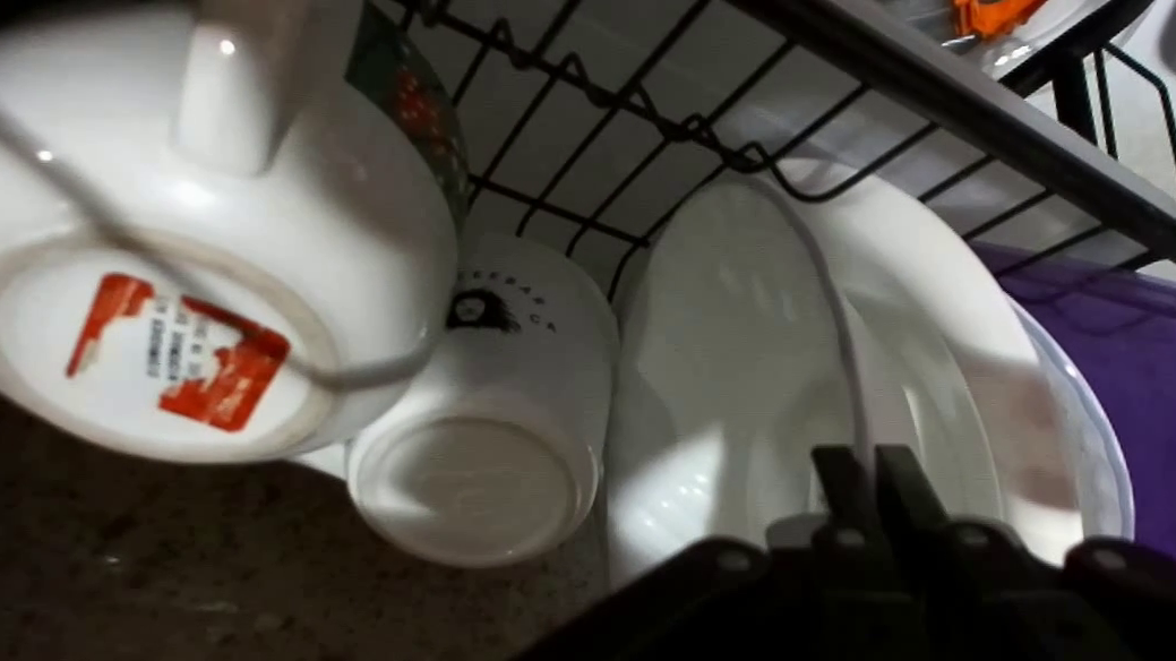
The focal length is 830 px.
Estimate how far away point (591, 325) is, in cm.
30.0
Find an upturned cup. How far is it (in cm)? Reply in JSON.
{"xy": [511, 372], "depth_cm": 25.7}
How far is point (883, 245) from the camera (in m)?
0.21
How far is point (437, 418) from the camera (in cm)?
24.5
